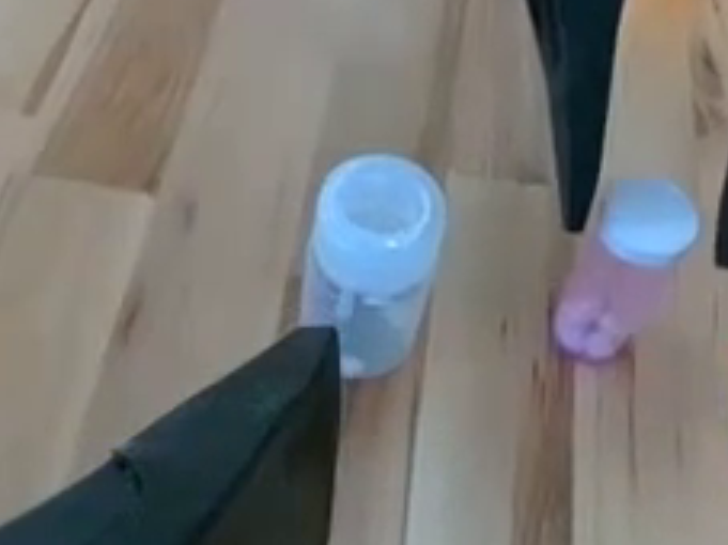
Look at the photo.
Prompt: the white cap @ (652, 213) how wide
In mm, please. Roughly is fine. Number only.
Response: 25

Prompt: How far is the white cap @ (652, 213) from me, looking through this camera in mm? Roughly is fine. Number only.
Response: 275

